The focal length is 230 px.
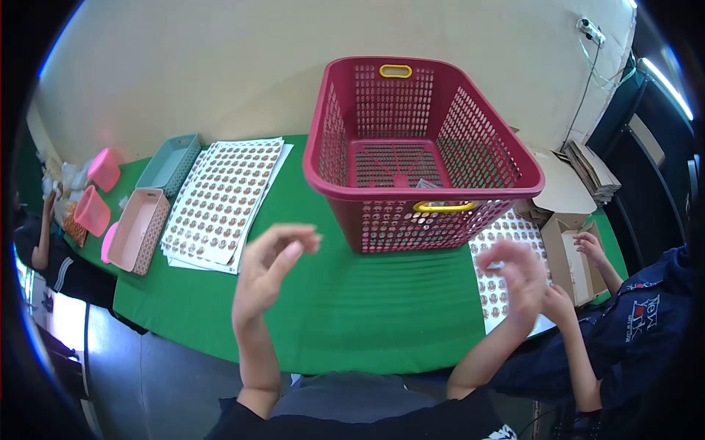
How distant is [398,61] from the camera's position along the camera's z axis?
0.583 m

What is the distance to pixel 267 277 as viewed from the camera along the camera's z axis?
19.0cm

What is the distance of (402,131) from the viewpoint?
79.0cm

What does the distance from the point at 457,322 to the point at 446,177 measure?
1.479 feet

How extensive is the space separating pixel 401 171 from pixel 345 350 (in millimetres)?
550

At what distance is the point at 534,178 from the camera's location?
1.044 ft

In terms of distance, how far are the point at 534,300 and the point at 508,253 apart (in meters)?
0.060

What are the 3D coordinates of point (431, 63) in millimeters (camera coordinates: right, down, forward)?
(233, -479, 579)

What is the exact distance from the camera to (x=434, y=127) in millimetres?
747

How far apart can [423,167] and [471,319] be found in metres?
0.503

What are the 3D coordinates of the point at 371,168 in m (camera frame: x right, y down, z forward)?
(0.043, -0.146, 0.729)

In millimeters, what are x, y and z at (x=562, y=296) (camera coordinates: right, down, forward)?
(469, 193, 329)

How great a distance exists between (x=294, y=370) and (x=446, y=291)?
1.363 feet

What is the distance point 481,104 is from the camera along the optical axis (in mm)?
481

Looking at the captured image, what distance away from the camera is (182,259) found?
52.5cm

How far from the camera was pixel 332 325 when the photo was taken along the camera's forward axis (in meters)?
0.467

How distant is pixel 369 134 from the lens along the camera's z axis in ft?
2.621
